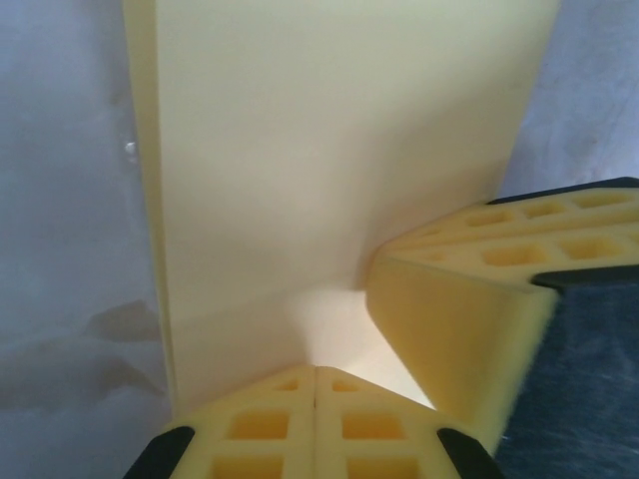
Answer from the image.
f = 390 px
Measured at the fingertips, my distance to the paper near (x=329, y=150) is 5 centimetres.
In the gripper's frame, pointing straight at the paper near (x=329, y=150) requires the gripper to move up.
